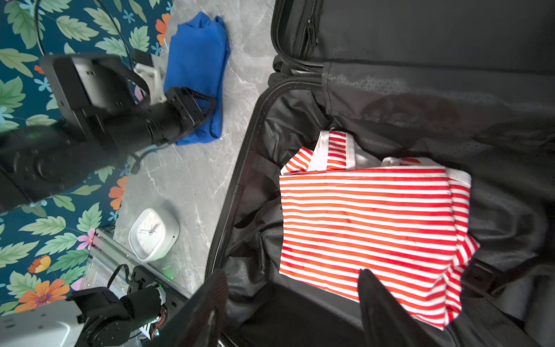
Suppose the picture is mirrored top-to-bottom. Is the white clock then to the right or left of the luggage?

left

If tape were laid horizontally from the left edge of the picture, which would it reach using less tape, the white clock or the luggage?

the white clock

If two balls were rolled at equal speed straight from the camera, one to the white clock and one to the luggage, which object would be hit first, the luggage or the white clock?

the luggage

If an ultrasonic sensor beside the lens pinged both, which echo would return first: the white clock or the luggage?

the luggage

